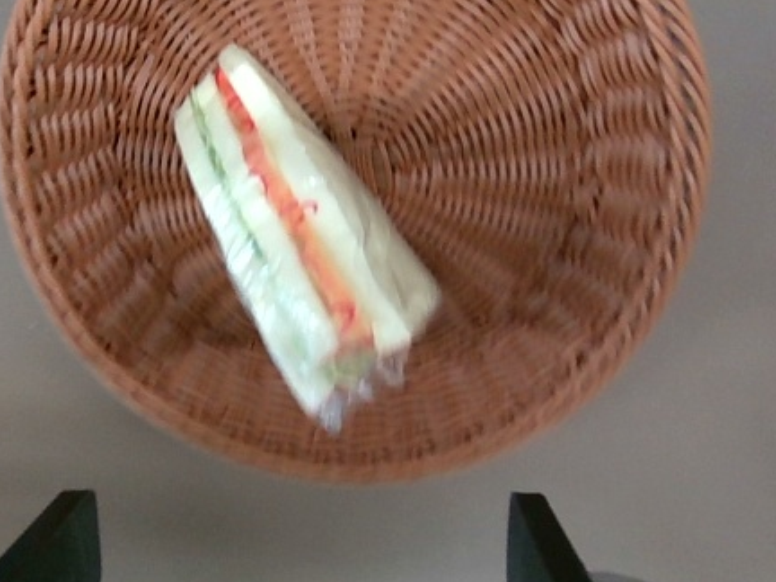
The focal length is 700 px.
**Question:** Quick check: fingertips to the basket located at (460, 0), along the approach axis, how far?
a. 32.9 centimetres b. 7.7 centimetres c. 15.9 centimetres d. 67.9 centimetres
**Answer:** c.

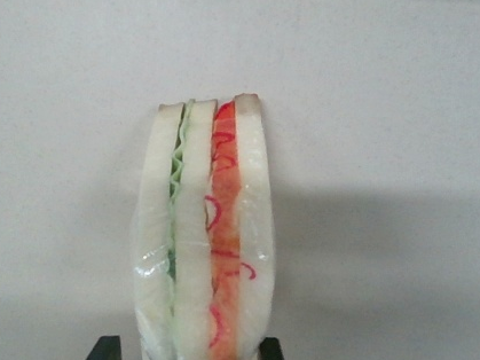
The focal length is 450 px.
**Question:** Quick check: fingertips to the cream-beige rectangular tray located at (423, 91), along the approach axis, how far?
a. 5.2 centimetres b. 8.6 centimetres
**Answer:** a.

